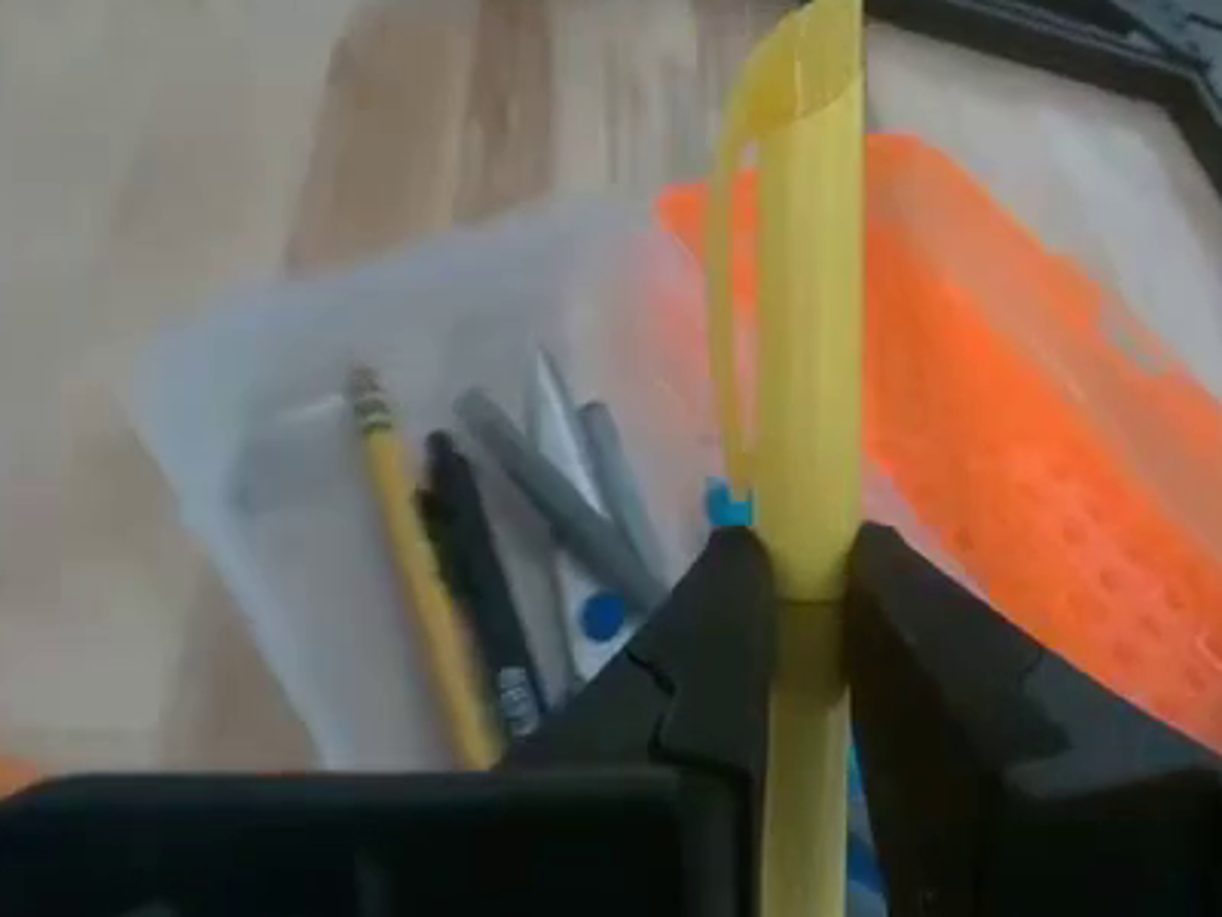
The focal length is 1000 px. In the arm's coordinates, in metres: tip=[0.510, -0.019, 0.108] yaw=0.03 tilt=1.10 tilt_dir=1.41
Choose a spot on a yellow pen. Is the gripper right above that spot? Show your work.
Yellow pen: at (441, 631)
Spot straight below the gripper: (796, 567)
Error right in the image ≈ -0.027 m
Error up in the image ≈ 0.039 m, ignoring height (the point only appears below the landing spot because of the viewpoint)
Image right, in the arm's axes = (cos(yaw), sin(yaw)) = (cos(0.03), sin(0.03)) = (1.000, 0.030)
Image up, in the arm's axes = (-sin(yaw), cos(yaw)) = (-0.030, 1.000)
Move = error right · image right + error up · image up = -0.027 · (1.000, 0.030) + 0.039 · (-0.030, 1.000) = (-0.028, 0.038) m
New position = tip + move = (0.510, -0.019) + (-0.028, 0.038) = (0.482, 0.019) m
Length of the move = √((-0.028)² + 0.038²) = 0.047 m
Lined up (within 0.02 m)? 0.047 ≥ 0.02, so no
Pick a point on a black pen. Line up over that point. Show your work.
Black pen: at (456, 511)
Spot straight below the gripper: (796, 567)
Error right in the image ≈ -0.028 m
Error up in the image ≈ 0.066 m
Image right, in the arm's axes = (cos(yaw), sin(yaw)) = (cos(0.03), sin(0.03)) = (1.000, 0.030)
Image up, in the arm's axes = (-sin(yaw), cos(yaw)) = (-0.030, 1.000)
Move = error right · image right + error up · image up = -0.028 · (1.000, 0.030) + 0.066 · (-0.030, 1.000) = (-0.030, 0.065) m
New position = tip + move = (0.510, -0.019) + (-0.030, 0.065) = (0.480, 0.046) m
Length of the move = √((-0.030)² + 0.065²) = 0.072 m
Lined up before the move (within 0.02 m)? 0.072 ≥ 0.02, so no
